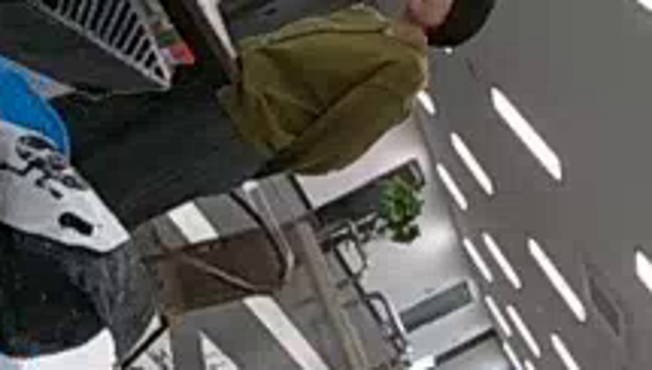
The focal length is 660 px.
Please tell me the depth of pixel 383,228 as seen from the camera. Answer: 7.51 m
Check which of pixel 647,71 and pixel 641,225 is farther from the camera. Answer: pixel 641,225
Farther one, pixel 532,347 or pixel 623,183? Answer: pixel 532,347
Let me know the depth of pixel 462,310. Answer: 7.34 m
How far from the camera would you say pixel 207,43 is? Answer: 1.38 m
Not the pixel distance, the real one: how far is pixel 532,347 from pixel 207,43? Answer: 6.62 m
